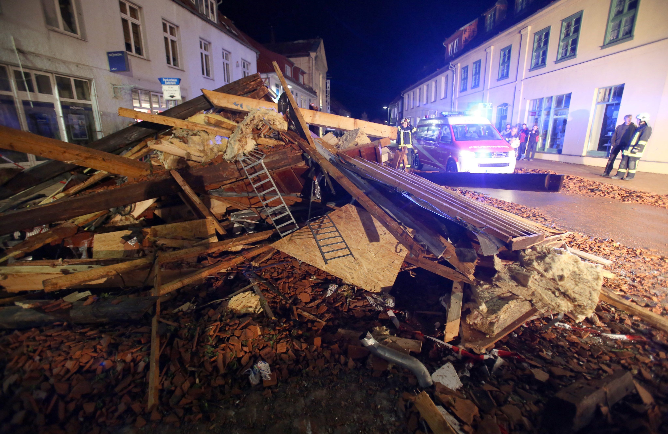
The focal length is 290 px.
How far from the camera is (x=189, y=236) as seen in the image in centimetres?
463

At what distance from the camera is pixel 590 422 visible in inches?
82.4

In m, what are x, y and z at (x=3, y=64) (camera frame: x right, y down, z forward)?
(-9.03, -4.16, 7.86)

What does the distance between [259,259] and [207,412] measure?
7.08 feet

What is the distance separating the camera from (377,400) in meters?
2.45

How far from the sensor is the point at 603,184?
9219mm

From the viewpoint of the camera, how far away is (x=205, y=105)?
7.25 m

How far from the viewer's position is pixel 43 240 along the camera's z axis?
14.4ft

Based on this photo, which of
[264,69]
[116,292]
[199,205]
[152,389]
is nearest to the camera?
[152,389]

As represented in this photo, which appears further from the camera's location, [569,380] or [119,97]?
[119,97]

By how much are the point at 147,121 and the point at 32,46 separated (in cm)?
594

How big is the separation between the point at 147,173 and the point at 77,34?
9008 millimetres

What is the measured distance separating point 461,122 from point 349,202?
8189mm

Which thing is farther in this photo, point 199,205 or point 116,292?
point 199,205

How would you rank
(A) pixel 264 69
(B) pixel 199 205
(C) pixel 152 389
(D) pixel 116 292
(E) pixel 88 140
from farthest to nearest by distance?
(A) pixel 264 69 > (E) pixel 88 140 > (B) pixel 199 205 > (D) pixel 116 292 > (C) pixel 152 389

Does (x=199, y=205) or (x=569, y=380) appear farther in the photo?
(x=199, y=205)

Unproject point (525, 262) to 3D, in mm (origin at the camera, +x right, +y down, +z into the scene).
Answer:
(2287, 541, 3438)

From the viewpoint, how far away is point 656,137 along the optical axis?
1084cm

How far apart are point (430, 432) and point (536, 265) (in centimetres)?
223

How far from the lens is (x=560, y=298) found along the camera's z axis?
10.3 feet

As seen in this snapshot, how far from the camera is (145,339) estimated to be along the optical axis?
9.82 feet

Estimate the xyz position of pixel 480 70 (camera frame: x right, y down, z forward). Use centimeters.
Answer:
(1261, -1265, 2481)

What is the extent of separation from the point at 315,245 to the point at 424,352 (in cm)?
196
